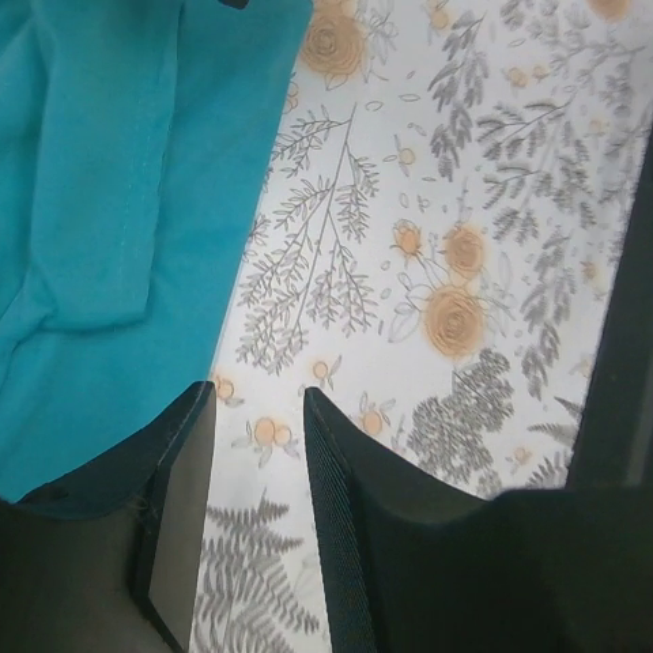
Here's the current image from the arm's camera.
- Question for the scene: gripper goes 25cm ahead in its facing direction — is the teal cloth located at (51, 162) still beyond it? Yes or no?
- No.
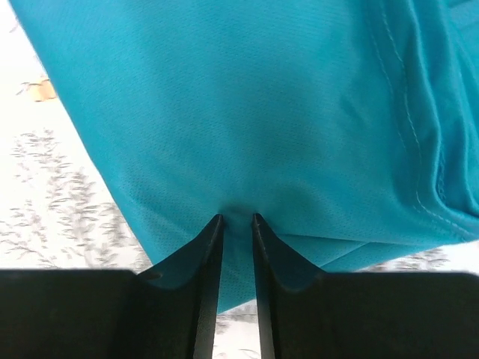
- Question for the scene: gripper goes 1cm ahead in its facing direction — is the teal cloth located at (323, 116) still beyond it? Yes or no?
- Yes.
